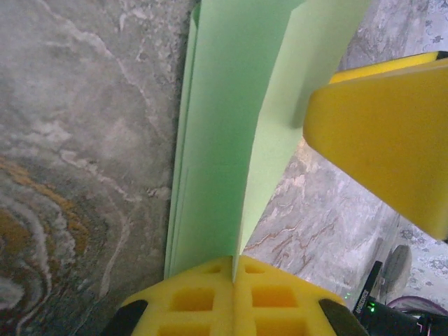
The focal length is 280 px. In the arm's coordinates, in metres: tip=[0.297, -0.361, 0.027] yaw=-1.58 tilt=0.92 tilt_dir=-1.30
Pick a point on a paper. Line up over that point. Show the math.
Paper: at (224, 140)
Spot straight below the gripper: (210, 261)
Gap right in the picture ≈ -0.003 m
Gap up in the picture ≈ 0.045 m
Picture right, in the arm's axes = (cos(yaw), sin(yaw)) = (cos(-1.58), sin(-1.58)) = (-0.009, -1.000)
Picture up, in the arm's axes = (-sin(yaw), cos(yaw)) = (1.000, -0.009)
Move = gap right × picture right + gap up × picture up = -0.003 × (-0.009, -1.000) + 0.045 × (1.000, -0.009) = (0.045, 0.003) m
New position = tip + move = (0.297, -0.361) + (0.045, 0.003) = (0.342, -0.358) m
Distance to move = √(0.045² + 0.003²) = 0.045 m
Lined up before the move (within 0.02 m)? 0.045 ≥ 0.02, so no
